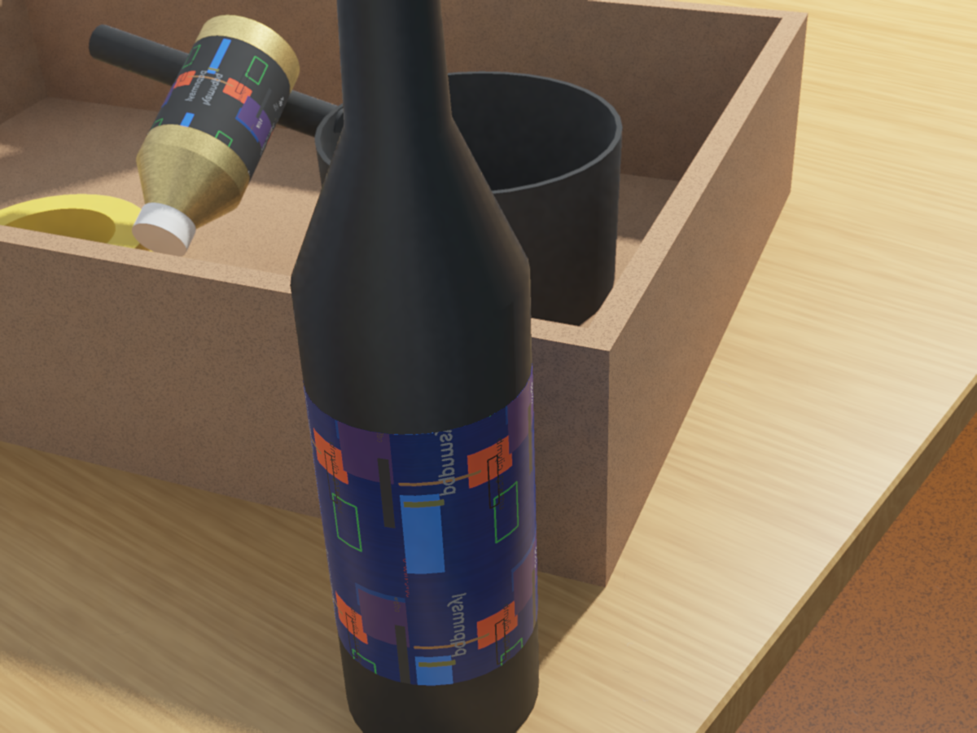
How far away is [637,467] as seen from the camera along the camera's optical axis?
58.1 cm

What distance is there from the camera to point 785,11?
809mm

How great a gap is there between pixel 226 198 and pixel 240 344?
15.5 cm

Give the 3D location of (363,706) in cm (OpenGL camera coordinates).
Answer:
(-4.6, -12.6, -49.3)

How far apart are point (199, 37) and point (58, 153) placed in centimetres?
27.8

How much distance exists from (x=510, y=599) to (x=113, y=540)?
8.91 inches

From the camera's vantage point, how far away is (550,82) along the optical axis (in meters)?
0.790

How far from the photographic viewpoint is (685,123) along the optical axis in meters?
0.861

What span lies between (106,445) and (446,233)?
1.040 feet

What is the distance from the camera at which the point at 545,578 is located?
0.571 meters

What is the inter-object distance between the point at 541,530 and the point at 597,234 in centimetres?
21.3

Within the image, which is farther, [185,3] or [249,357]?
[185,3]

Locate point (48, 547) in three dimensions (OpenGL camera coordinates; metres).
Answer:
(-0.199, -0.082, -0.601)

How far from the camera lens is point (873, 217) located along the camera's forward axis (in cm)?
83.7

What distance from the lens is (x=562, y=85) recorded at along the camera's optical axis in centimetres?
78.5

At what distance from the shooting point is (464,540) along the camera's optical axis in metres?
0.436

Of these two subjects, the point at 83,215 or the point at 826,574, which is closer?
the point at 826,574

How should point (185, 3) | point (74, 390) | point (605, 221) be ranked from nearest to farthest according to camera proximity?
point (74, 390) < point (605, 221) < point (185, 3)

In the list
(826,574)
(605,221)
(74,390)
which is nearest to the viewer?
(826,574)

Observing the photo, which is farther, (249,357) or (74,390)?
(74,390)

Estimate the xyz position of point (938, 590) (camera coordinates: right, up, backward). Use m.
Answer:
(0.614, -0.306, -1.809)

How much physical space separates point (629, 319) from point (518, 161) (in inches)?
12.93

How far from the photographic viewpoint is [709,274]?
65.8 centimetres
